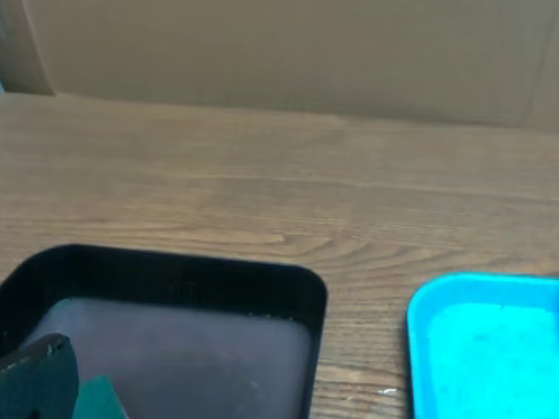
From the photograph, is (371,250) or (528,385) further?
(371,250)

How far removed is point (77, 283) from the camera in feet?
1.13

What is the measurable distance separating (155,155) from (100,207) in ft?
0.32

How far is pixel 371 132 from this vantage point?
0.56m

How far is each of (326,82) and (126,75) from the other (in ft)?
0.82

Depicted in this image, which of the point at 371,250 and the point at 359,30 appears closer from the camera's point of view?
the point at 371,250

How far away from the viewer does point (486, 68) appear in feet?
1.76

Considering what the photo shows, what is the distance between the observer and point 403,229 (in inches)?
16.18

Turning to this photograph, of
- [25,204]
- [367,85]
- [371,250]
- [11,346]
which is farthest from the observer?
[367,85]

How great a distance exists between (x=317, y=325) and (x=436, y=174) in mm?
242

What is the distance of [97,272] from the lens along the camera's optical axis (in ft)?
1.10

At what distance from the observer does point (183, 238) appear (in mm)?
408

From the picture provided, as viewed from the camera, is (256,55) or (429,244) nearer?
(429,244)

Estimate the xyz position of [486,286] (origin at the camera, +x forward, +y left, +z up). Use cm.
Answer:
(33.1, -13.8, -5.2)

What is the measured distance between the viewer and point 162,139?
55.4 centimetres

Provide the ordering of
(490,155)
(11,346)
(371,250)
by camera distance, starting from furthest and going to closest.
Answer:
1. (490,155)
2. (371,250)
3. (11,346)

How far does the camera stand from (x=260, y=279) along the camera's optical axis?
12.38 inches

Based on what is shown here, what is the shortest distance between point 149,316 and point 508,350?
0.22 metres

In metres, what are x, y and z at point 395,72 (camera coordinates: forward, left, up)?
(0.563, -0.132, 0.156)

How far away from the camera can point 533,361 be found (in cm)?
29.2

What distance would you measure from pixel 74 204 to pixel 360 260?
9.89 inches

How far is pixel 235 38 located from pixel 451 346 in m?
0.42

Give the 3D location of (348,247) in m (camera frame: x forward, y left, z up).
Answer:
(0.393, -0.054, -0.029)
